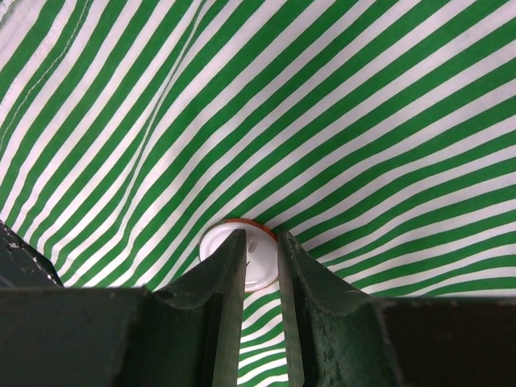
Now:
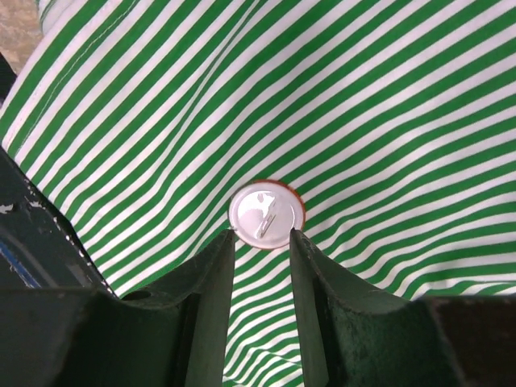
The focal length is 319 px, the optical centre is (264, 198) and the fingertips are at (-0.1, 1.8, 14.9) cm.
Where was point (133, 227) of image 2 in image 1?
[103, 272]
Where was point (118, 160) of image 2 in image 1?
[80, 205]
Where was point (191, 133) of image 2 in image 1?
[147, 173]
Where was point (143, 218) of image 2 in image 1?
[111, 263]
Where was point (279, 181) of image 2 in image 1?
[253, 221]
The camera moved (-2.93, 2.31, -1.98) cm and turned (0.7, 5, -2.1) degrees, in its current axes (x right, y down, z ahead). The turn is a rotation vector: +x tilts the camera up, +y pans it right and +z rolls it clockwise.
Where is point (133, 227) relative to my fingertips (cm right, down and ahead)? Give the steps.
Same point in image 1: (103, 272)
Lens distortion: small
Without the rotation = (103, 272) rotated by (-0.7, -5, 2.1) degrees = (63, 273)
Parallax in x = 63 - 133 = -70 px
Pixels from centre = 63 - 264 = -201 px
Depth = (focal length · move right - pixels from centre · move ahead) / parallax = (319 · (-2.93) - (-201) · (-1.98)) / (-70) = (-934.67 - 397.98) / (-70) = -1332.65 / (-70) = 19.0 cm
Right of the camera = (x - centre x) · depth / focal length = (133 - 264) · 19.0 / 319 = -7.8 cm
Down from the camera = (y - centre y) · depth / focal length = (227 - 198) · 19.0 / 319 = 1.7 cm
Offset = (right, down, depth) - fingertips = (-7.8, 1.7, 19.0) - (-0.1, 1.8, 14.9) = (-7.7, -0.1, 4.1) cm
Would closing now pinch that exact spot? no
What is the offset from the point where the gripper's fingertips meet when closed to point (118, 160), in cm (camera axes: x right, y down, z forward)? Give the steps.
Same point in image 1: (80, 205)
Lens distortion: small
Without the rotation = (80, 205) rotated by (-0.7, -5, 2.1) degrees = (41, 202)
Parallax in x = 41 - 118 = -77 px
Pixels from centre = 41 - 264 = -223 px
Depth = (focal length · move right - pixels from centre · move ahead) / parallax = (319 · (-2.93) - (-223) · (-1.98)) / (-77) = (-934.67 - 441.54) / (-77) = -1376.21 / (-77) = 17.9 cm
Right of the camera = (x - centre x) · depth / focal length = (118 - 264) · 17.9 / 319 = -8.2 cm
Down from the camera = (y - centre y) · depth / focal length = (160 - 198) · 17.9 / 319 = -2.1 cm
Offset = (right, down, depth) - fingertips = (-8.2, -2.1, 17.9) - (-0.1, 1.8, 14.9) = (-8.1, -3.9, 3.0) cm
Would closing now pinch that exact spot? no
